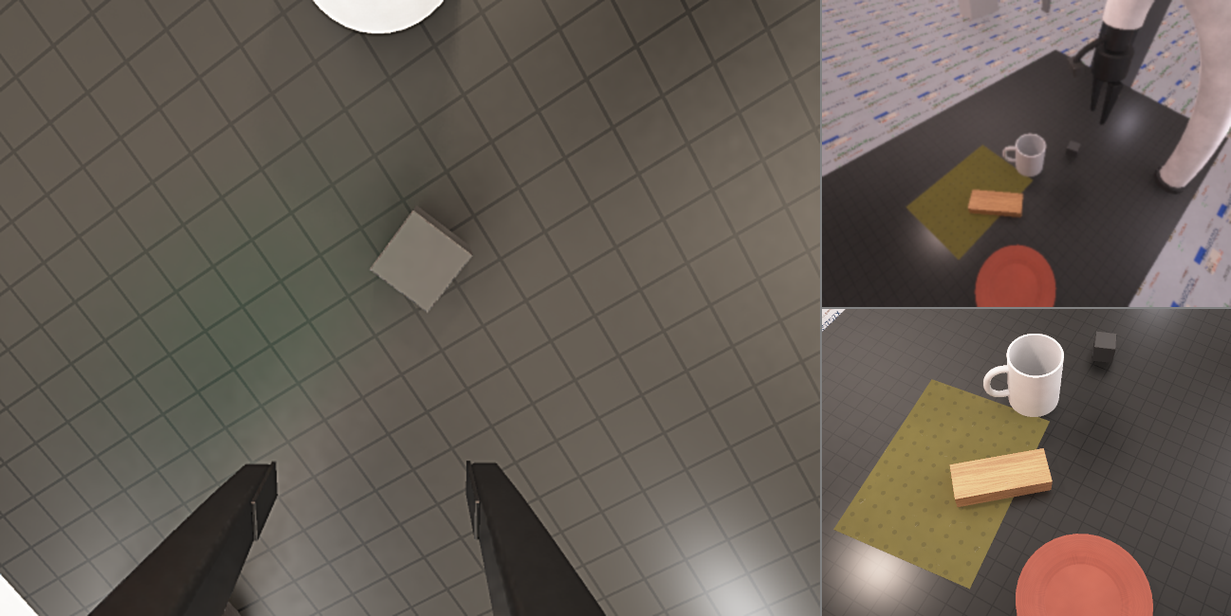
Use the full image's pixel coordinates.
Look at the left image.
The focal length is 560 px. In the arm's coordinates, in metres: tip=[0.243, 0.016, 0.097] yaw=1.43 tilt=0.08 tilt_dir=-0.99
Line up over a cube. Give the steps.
Cube: pixel (422, 260)
Where the gripper would land: (407, 320)
Error right in the image ≈ 0.009 m
Error up in the image ≈ 0.038 m
Image right, in the arm's axes = (cos(yaw), sin(yaw)) = (cos(1.43), sin(1.43)) = (0.140, 0.990)
Image up, in the arm's axes = (-sin(yaw), cos(yaw)) = (-0.990, 0.140)
Move = error right · image right + error up · image up = 0.009 · (0.140, 0.990) + 0.038 · (-0.990, 0.140) = (-0.036, 0.014) m
New position = tip + move = (0.243, 0.016) + (-0.036, 0.014) = (0.207, 0.030) m
Length of the move = √((-0.036)² + 0.014²) = 0.039 m
Lined up already (within 0.02 m)? 0.039 ≥ 0.02, so no
